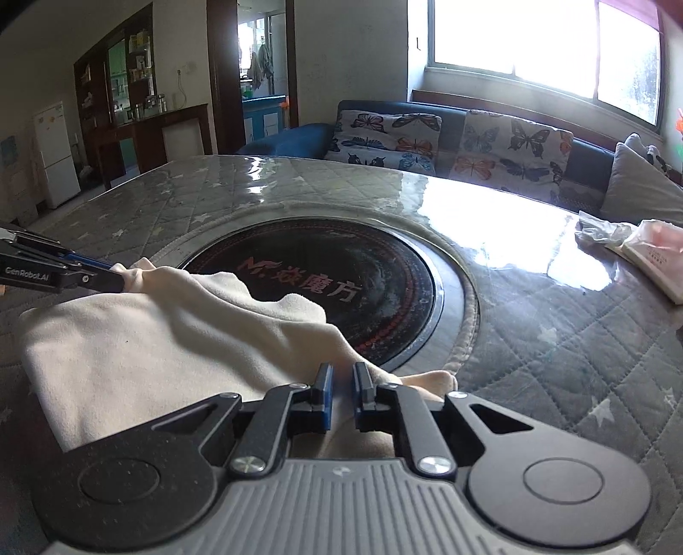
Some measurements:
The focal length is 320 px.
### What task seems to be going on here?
Two grippers seem to be handling or folding a piece of cloth on a table.

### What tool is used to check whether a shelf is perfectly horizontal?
A spirit level

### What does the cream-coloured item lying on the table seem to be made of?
It seems to be made of soft fabric.

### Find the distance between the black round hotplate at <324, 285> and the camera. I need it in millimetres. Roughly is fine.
254 mm

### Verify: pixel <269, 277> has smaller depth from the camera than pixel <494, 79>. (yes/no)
yes

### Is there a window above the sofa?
Yes, there is a bright window above the sofa.

